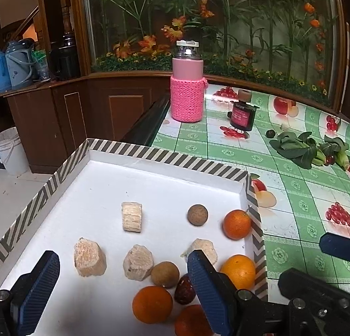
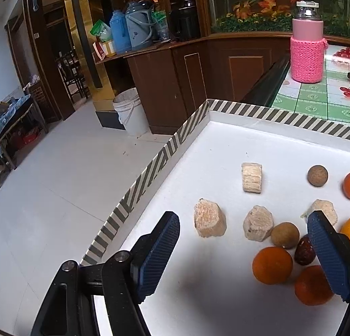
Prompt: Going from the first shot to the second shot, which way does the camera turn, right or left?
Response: left

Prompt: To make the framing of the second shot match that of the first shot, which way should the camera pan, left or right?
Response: right

